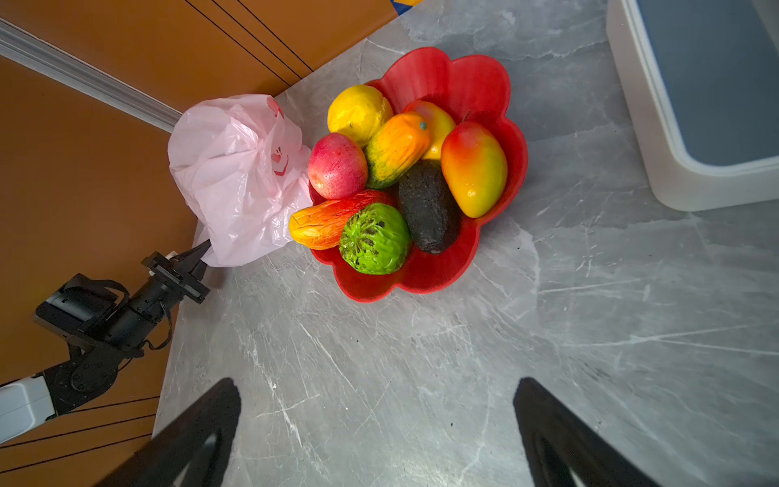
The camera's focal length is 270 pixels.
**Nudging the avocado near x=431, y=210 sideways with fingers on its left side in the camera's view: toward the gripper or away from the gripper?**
away from the gripper

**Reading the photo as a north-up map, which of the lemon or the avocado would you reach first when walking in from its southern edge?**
the avocado

